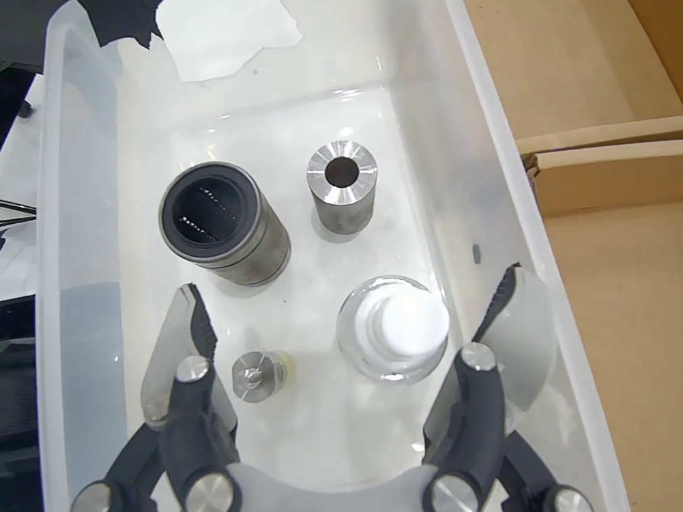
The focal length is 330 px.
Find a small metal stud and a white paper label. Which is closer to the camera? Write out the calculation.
Small metal stud: at (256, 375), depth ≈ 16.3 cm
White paper label: at (228, 31), depth ≈ 18.3 cm
Comparison: 16.3 < 18.3
Closer to the camera: small metal stud
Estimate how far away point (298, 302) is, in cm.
21.7
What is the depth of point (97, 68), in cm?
17.7
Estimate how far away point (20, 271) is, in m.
0.475
